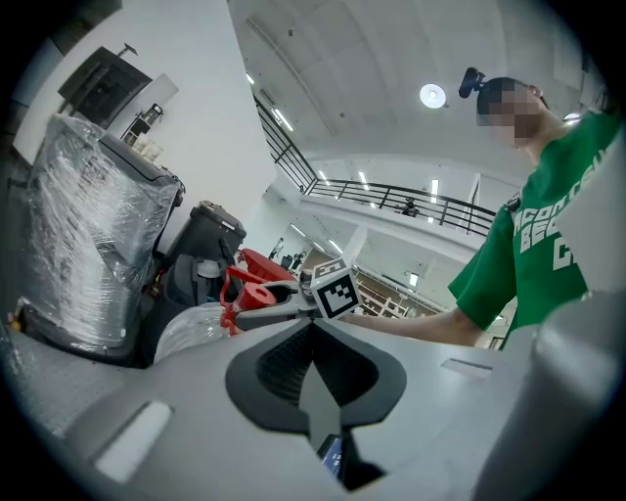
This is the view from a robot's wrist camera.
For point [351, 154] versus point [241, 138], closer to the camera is point [241, 138].
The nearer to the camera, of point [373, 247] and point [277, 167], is point [277, 167].
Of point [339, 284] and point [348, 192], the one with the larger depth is point [348, 192].
